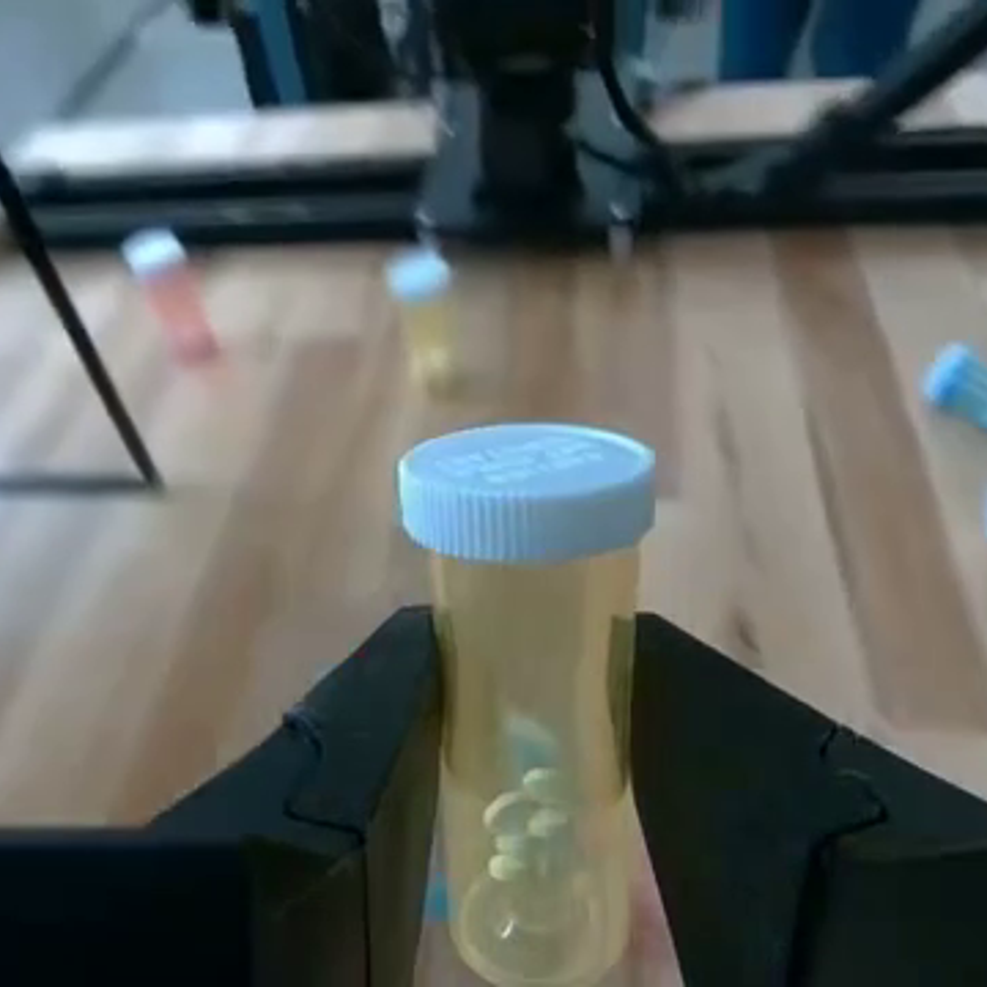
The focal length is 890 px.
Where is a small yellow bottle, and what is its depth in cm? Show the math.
Location: (418, 272)
Opposite edges: (418, 250), (422, 385)
Size in pixels = √((422 − 418)² + (385 − 250)²) = 135 px
Actual size ≈ 6.5 cm
Distance from the camera = focal length × actual size / size in pixels = 890 × 6.5 / 135 = 42.9 cm
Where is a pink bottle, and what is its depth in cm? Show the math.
Location: (157, 259)
Opposite edges: (142, 230), (206, 358)
Size in pixels = √((206 − 142)² + (358 − 230)²) = 143 px
Actual size ≈ 7.1 cm
Distance from the camera = focal length × actual size / size in pixels = 890 × 7.1 / 143 = 44.2 cm
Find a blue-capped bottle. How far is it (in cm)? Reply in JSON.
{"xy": [971, 393], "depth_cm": 37.0}
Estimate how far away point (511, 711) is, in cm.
9.5
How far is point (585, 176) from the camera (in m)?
0.500
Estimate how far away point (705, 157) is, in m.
0.500
